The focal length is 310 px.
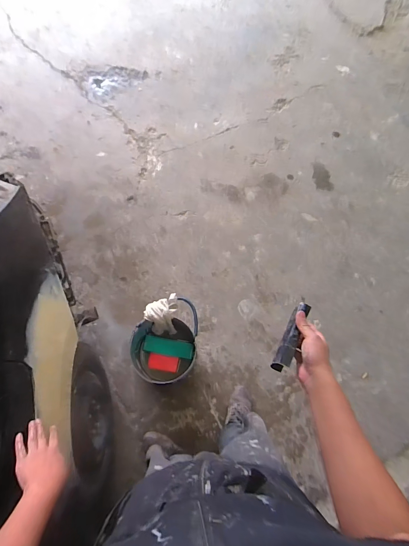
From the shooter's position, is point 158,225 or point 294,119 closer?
point 158,225

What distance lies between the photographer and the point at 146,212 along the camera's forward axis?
1.902 metres

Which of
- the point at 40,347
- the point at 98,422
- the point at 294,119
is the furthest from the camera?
the point at 294,119

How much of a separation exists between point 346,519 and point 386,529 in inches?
2.18

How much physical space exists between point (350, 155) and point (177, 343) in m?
1.639

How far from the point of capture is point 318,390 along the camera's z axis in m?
0.556

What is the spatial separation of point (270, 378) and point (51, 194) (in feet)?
5.492

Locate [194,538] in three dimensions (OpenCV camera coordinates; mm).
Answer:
(-9, 232, 272)

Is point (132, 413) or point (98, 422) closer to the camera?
point (98, 422)

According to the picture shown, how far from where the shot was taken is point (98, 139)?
6.710 feet

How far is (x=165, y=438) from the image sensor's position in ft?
4.905

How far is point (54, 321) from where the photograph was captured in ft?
3.031

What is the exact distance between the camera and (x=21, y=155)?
200.3cm

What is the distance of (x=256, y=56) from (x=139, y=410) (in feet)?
8.226

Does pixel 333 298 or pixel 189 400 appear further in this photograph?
pixel 333 298

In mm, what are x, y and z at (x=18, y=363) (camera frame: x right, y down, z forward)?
(-446, 218, 748)

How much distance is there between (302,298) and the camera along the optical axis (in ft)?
5.644

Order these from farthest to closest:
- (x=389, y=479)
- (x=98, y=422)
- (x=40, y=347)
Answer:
(x=98, y=422) → (x=40, y=347) → (x=389, y=479)

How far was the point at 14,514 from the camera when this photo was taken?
52.0 centimetres

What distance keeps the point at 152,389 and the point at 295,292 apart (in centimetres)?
91.9

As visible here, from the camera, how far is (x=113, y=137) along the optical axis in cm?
205.3

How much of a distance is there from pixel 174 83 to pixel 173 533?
252.5 cm

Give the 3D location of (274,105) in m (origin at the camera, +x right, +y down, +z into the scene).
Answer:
(0.490, -1.168, 2.178)
